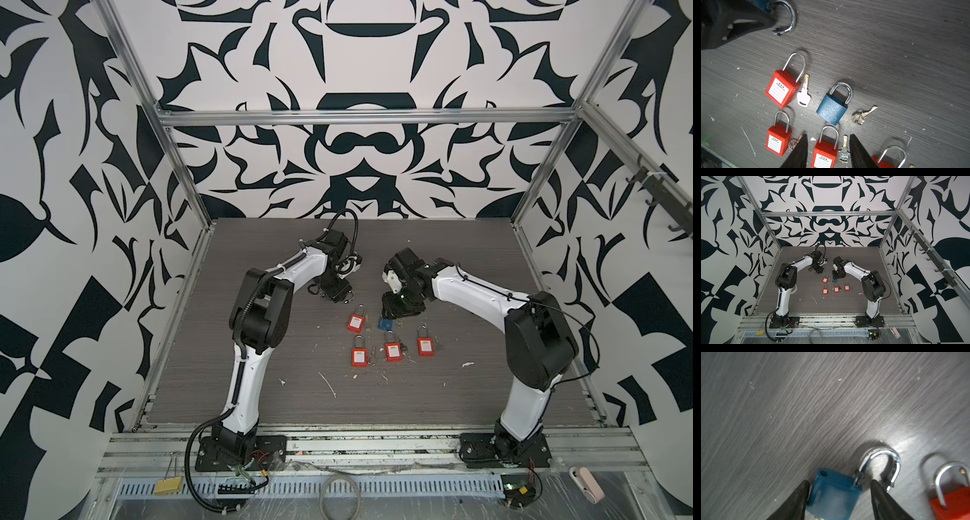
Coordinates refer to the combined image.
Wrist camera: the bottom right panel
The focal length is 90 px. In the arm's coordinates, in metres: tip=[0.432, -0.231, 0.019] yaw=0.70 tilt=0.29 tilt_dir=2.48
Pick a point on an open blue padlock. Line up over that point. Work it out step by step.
Open blue padlock: pixel (832, 495)
Where the gripper would land: (838, 486)
Gap right in the image ≈ -0.005 m
Gap up in the image ≈ 0.002 m
Image right, in the arm's axes = (cos(yaw), sin(yaw)) = (cos(0.70), sin(0.70)) = (0.765, 0.644)
Image up, in the arm's axes = (-sin(yaw), cos(yaw)) = (-0.644, 0.765)
Move = gap right × image right + gap up × image up = -0.005 × (0.765, 0.644) + 0.002 × (-0.644, 0.765) = (-0.005, -0.002) m
Target = tip + move = (0.432, -0.231) + (-0.005, -0.002) = (0.427, -0.233) m
Length of the move = √((-0.005)² + (-0.002)²) = 0.005 m
Lined up already (within 0.02 m)? 0.005 < 0.02, so yes
